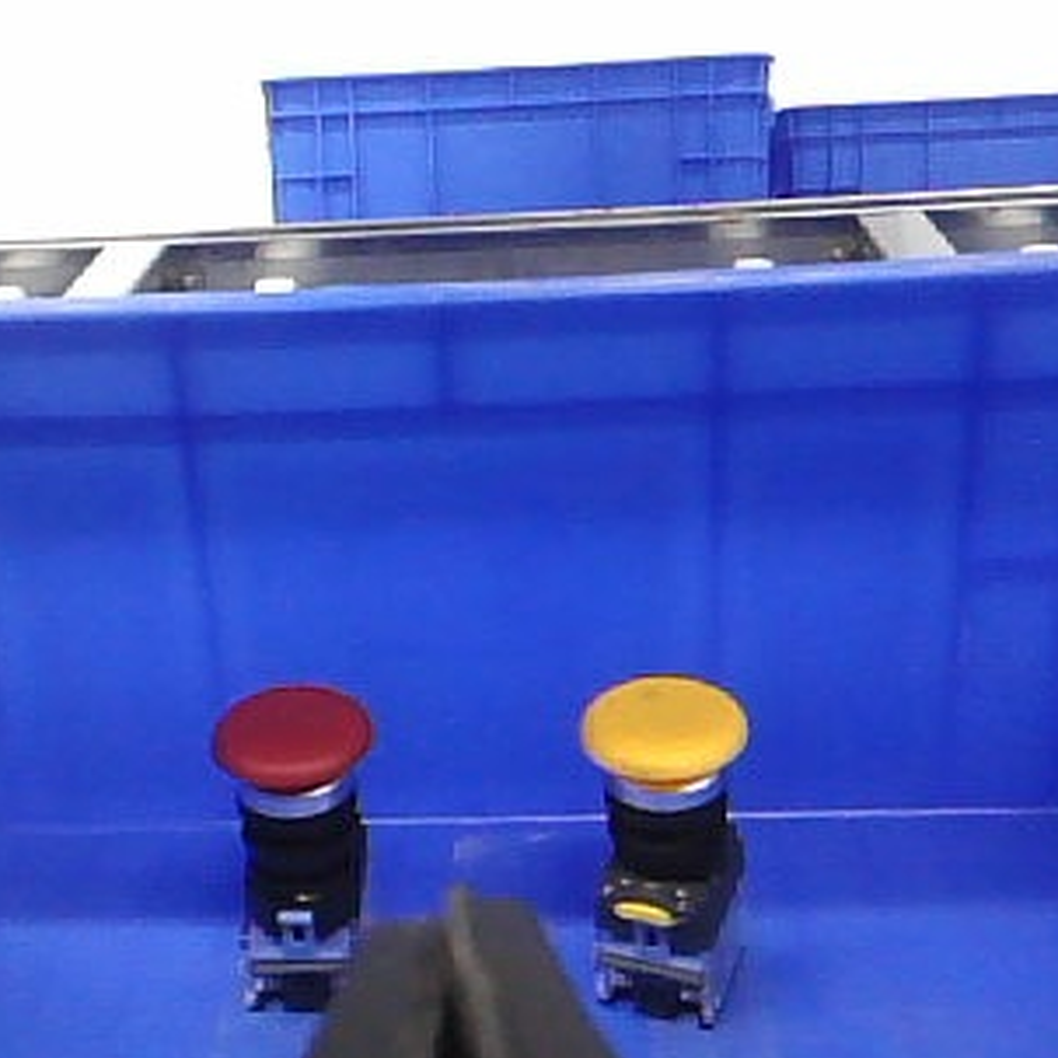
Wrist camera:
Edge to edge, how wide is the red button at (291,741)? Tell me briefly. Answer: It's about 38mm across.
Could you tell me whether the yellow button at (665,724) would fit into a gap 20mm wide? True or false? Answer: False.
Give the depth of the box at (462,295) relative to the camera. Tell me briefly. Answer: That's 438mm.
Where along the depth axis is the red button at (291,741), counting from the camera? Tell me briefly. Answer: 407mm or so.
